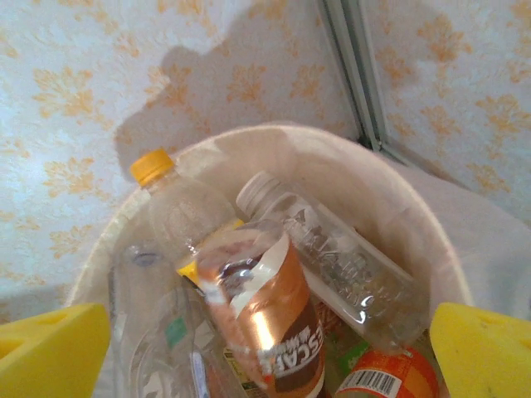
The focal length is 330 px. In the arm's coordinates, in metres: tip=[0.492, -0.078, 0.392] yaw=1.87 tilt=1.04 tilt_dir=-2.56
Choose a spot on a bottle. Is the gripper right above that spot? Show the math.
Bottle: at (250, 269)
Going straight down, the gripper lands at: (371, 353)
Offset right in the picture ≈ -0.038 m
Offset up in the picture ≈ 0.035 m
Picture right, in the arm's axes = (cos(yaw), sin(yaw)) = (cos(1.87), sin(1.87)) = (-0.295, 0.956)
Picture up, in the arm's axes = (-sin(yaw), cos(yaw)) = (-0.956, -0.295)
Move = offset right × picture right + offset up × picture up = -0.038 × (-0.295, 0.956) + 0.035 × (-0.956, -0.295) = (-0.022, -0.047) m
Goal = tip + move = (0.492, -0.078) + (-0.022, -0.047) = (0.470, -0.125) m
Length of the move = √((-0.022)² + (-0.047)²) = 0.052 m
Lined up (within 0.02 m)? 0.052 ≥ 0.02, so no
